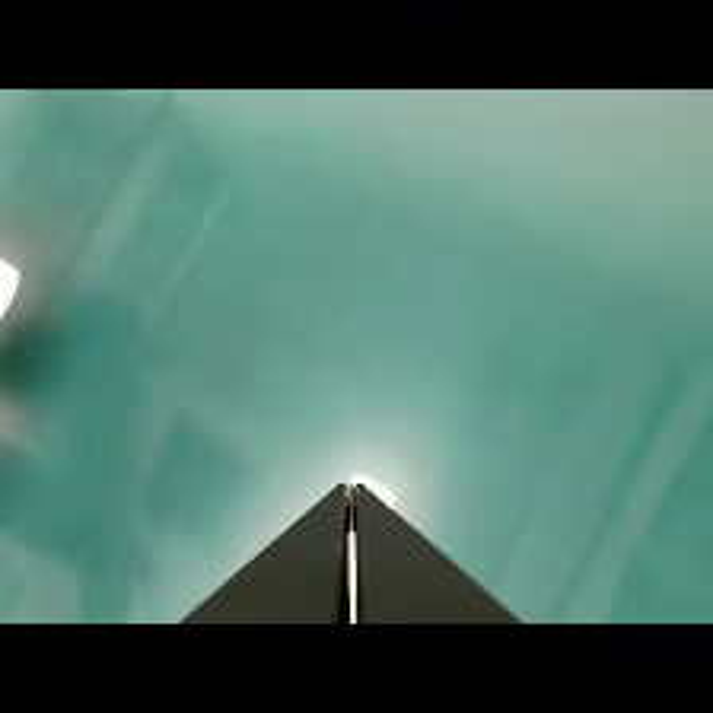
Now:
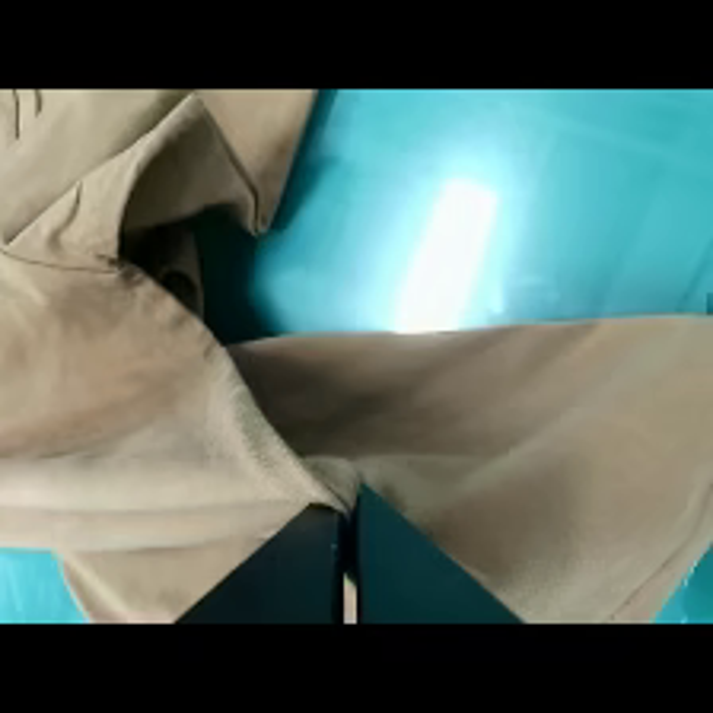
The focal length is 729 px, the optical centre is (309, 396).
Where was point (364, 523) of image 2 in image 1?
on the gripper
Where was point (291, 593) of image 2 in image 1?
on the gripper
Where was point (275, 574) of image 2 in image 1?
on the gripper
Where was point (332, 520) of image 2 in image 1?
on the gripper
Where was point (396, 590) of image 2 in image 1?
on the gripper
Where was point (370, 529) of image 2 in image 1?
on the gripper
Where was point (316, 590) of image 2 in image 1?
on the gripper
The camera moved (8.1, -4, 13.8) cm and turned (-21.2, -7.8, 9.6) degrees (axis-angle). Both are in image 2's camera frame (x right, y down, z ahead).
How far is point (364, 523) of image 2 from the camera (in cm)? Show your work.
In image 1: it moves with the camera, so can't triangulate
Depth ≈ 14.4 cm
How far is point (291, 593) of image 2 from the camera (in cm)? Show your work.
In image 1: it moves with the camera, so can't triangulate
Depth ≈ 11.2 cm
